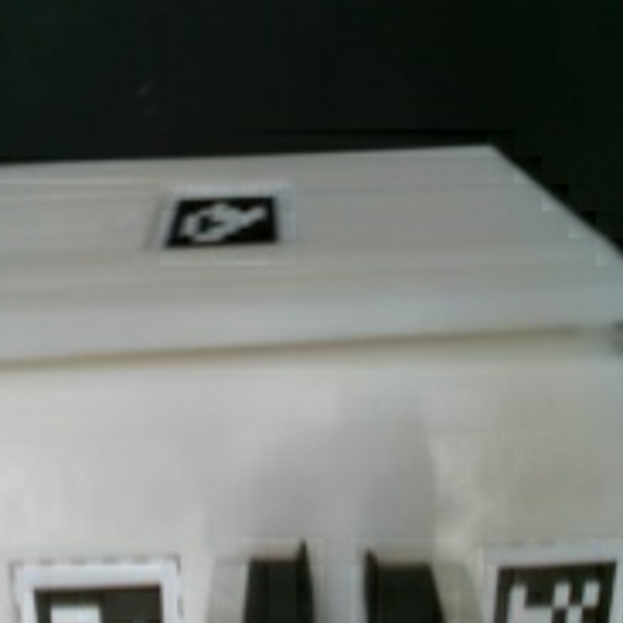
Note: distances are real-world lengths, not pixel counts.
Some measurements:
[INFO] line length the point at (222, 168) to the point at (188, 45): 1.7 centimetres.
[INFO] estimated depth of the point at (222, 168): 12.5 centimetres.
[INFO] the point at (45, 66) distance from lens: 12.0 centimetres.
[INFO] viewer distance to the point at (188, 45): 12.2 centimetres.
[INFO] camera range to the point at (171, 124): 12.5 centimetres.
